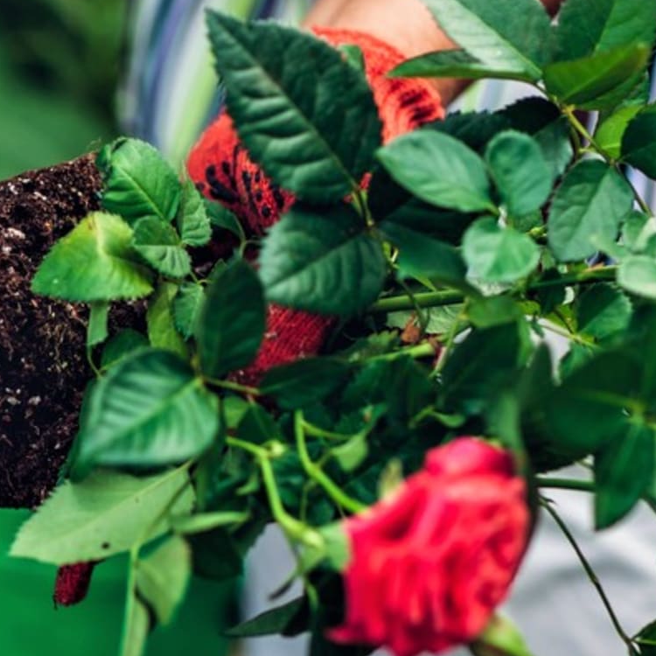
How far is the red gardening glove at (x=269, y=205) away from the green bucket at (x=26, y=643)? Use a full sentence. As the crow flies, the red gardening glove at (x=269, y=205) to the green bucket at (x=26, y=643) is 0.723 meters.
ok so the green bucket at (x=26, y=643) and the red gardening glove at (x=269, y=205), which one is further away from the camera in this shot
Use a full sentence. Between the red gardening glove at (x=269, y=205) and the green bucket at (x=26, y=643), the one that lies farther from the camera is the green bucket.
